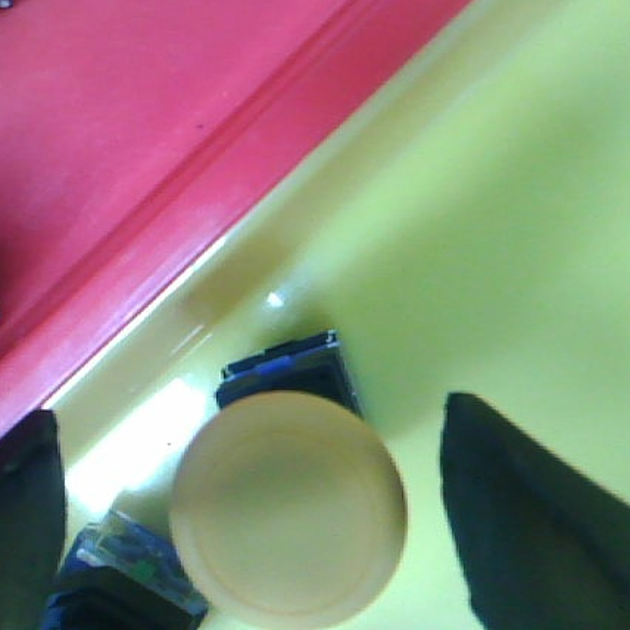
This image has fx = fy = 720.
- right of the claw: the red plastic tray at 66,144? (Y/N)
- N
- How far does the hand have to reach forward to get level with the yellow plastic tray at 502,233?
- 8 centimeters
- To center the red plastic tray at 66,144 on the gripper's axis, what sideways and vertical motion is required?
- 5 centimeters left and 3 centimeters up
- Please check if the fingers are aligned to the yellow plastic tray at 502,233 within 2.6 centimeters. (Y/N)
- N
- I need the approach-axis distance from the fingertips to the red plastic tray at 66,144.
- 10 centimeters
